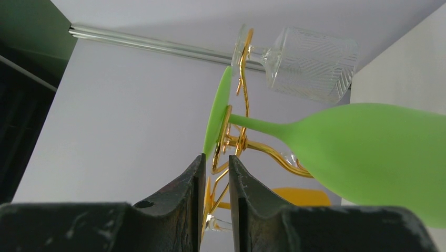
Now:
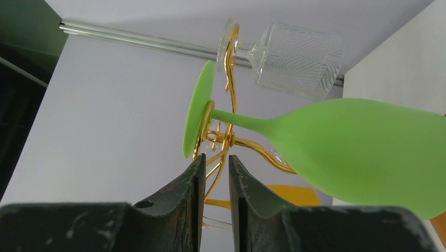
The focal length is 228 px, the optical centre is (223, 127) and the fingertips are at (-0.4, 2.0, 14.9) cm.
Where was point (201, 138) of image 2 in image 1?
[221, 143]
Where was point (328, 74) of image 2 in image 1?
[344, 78]
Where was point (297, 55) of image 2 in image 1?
[312, 59]
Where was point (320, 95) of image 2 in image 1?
[334, 98]
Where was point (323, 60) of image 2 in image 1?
[338, 63]
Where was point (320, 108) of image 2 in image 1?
[338, 113]
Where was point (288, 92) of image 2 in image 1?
[302, 96]
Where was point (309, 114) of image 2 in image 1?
[328, 119]
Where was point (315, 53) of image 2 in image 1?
[330, 57]
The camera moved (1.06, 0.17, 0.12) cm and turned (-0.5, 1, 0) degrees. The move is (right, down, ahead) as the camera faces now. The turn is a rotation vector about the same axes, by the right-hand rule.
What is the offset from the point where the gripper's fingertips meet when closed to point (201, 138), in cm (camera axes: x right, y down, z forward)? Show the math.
In image 1: (221, 143)
Lens distortion: small
With the camera's turn undone = (221, 143) rotated by (0.5, -1, 0) degrees = (217, 141)
Disparity in x = 217 - 201 = 16 px
Pixels from centre = 217 - 223 = -6 px
Depth = (focal length · move right - pixels from centre · move ahead) / disparity = (228 · 1.06 - (-6) · 0.12) / 16 = (241.68 - (-0.72)) / 16 = 242.4 / 16 = 15.2 cm
Right of the camera = (x - centre x) · depth / focal length = (201 - 223) · 15.2 / 228 = -1.5 cm
Down from the camera = (y - centre y) · depth / focal length = (138 - 127) · 15.2 / 228 = 0.7 cm
From the fingertips = (right, down, depth) - fingertips = (-1.5, 0.7, 15.2) - (-0.4, 2.0, 14.9) = (-1.1, -1.3, 0.3) cm
Between the fingers? maybe
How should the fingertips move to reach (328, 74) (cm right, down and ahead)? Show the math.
In image 1: (344, 78)
Lens distortion: small
With the camera's turn undone = (344, 78) rotated by (0.5, -1, 0) degrees = (339, 76)
Disparity in x = 339 - 328 = 11 px
Pixels from centre = 339 - 223 = 116 px
Depth = (focal length · move right - pixels from centre · move ahead) / disparity = (228 · 1.06 - 116 · 0.12) / 11 = (241.68 - 13.92) / 11 = 227.76 / 11 = 20.7 cm
Right of the camera ≈ 9.7 cm
Down from the camera ≈ -4.9 cm
From the fingertips = (right, down, depth) - fingertips = (9.7, -4.9, 20.7) - (-0.4, 2.0, 14.9) = (10.1, -6.9, 5.8) cm
Between the fingers? no
